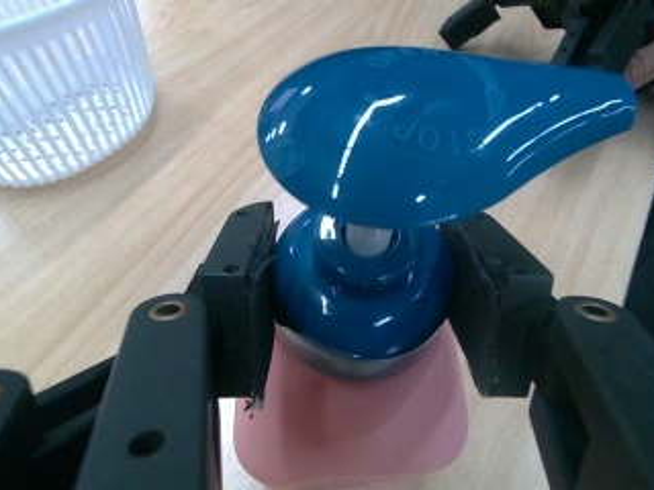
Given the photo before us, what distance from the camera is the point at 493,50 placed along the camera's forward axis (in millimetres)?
343

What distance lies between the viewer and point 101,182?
10.53 inches

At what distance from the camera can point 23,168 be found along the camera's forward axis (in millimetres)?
245

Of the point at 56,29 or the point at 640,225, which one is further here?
the point at 640,225

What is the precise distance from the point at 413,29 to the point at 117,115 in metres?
0.239

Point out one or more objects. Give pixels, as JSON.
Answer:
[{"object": "pink pump bottle", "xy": [356, 419]}]

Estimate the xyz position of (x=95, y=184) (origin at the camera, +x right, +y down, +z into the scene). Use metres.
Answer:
(-0.140, -0.036, 0.267)

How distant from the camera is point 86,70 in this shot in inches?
8.90

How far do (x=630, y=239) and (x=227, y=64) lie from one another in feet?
0.954

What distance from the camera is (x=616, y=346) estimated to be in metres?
0.062

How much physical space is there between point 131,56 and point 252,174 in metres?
0.093

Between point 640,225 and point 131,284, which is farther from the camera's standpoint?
point 640,225

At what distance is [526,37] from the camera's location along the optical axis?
0.352m

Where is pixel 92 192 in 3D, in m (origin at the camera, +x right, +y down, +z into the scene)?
(-0.139, -0.031, 0.263)

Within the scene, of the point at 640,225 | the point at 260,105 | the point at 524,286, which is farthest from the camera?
the point at 260,105

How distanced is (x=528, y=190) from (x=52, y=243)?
0.910 ft

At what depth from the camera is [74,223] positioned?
0.826ft

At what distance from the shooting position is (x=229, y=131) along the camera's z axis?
29.3cm
